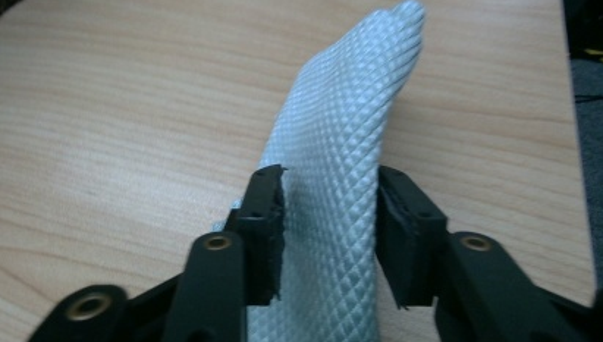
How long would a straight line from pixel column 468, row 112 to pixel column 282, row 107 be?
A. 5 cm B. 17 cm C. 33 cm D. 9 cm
D
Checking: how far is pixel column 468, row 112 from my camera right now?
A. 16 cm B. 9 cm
A
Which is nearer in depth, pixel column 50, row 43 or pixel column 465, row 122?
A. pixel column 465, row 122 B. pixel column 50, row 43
A
